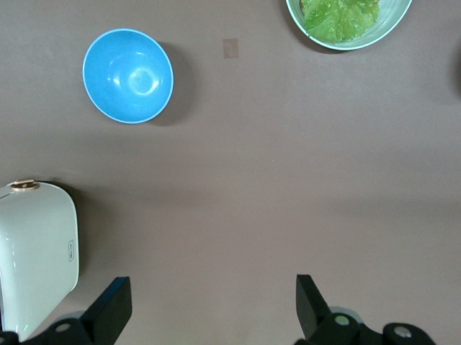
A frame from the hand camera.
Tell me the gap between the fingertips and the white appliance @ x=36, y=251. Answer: 15.0 inches
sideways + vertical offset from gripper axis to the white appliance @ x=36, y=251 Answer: left: 11.2 inches; down: 2.9 inches
